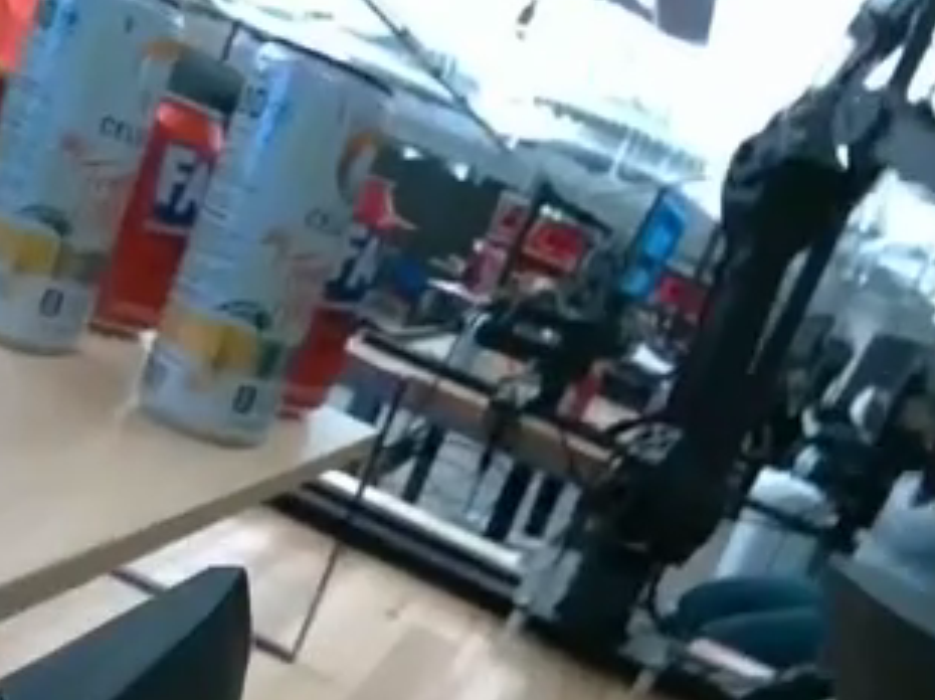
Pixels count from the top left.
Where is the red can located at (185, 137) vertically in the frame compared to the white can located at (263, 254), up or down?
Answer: Up.
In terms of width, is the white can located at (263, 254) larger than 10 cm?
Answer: No.
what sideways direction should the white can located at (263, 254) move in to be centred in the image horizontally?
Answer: Right.
